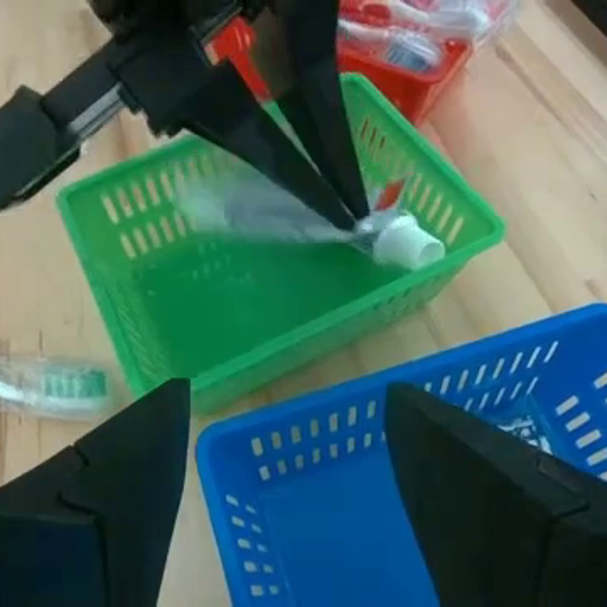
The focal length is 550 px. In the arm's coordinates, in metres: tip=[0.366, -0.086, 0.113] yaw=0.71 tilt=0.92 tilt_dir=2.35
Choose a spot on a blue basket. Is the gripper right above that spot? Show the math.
Blue basket: at (361, 489)
Spot straight below the gripper: (305, 517)
Offset right in the image ≈ 0.023 m
Offset up in the image ≈ 0.010 m
Image right, in the arm's axes = (cos(yaw), sin(yaw)) = (cos(0.71), sin(0.71)) = (0.758, 0.652)
Image up, in the arm's axes = (-sin(yaw), cos(yaw)) = (-0.652, 0.758)
Move = offset right × image right + offset up × image up = 0.023 × (0.758, 0.652) + 0.010 × (-0.652, 0.758) = (0.011, 0.023) m
Goal = tip + move = (0.366, -0.086) + (0.011, 0.023) = (0.377, -0.063) m
Length of the move = √(0.011² + 0.023²) = 0.025 m
Lined up (within 0.02 m)? 0.025 ≥ 0.02, so no
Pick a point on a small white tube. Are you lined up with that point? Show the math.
Small white tube: at (292, 223)
Spot straight below the gripper: (305, 517)
Offset right in the image ≈ 0.002 m
Offset up in the image ≈ 0.099 m
Image right, in the arm's axes = (cos(yaw), sin(yaw)) = (cos(0.71), sin(0.71)) = (0.758, 0.652)
Image up, in the arm's axes = (-sin(yaw), cos(yaw)) = (-0.652, 0.758)
Move = offset right × image right + offset up × image up = 0.002 × (0.758, 0.652) + 0.099 × (-0.652, 0.758) = (-0.063, 0.076) m
Goal = tip + move = (0.366, -0.086) + (-0.063, 0.076) = (0.303, -0.010) m
Length of the move = √((-0.063)² + 0.076²) = 0.099 m
Lined up (within 0.02 m)? 0.099 ≥ 0.02, so no
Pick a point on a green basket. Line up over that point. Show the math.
Green basket: at (216, 289)
Spot straight below the gripper: (305, 517)
Offset right in the image ≈ -0.037 m
Offset up in the image ≈ 0.107 m
Image right, in the arm's axes = (cos(yaw), sin(yaw)) = (cos(0.71), sin(0.71)) = (0.758, 0.652)
Image up, in the arm's axes = (-sin(yaw), cos(yaw)) = (-0.652, 0.758)
Move = offset right × image right + offset up × image up = -0.037 × (0.758, 0.652) + 0.107 × (-0.652, 0.758) = (-0.098, 0.057) m
Goal = tip + move = (0.366, -0.086) + (-0.098, 0.057) = (0.268, -0.029) m
Length of the move = √((-0.098)² + 0.057²) = 0.113 m
Already lined up (within 0.02 m)? 0.113 ≥ 0.02, so no
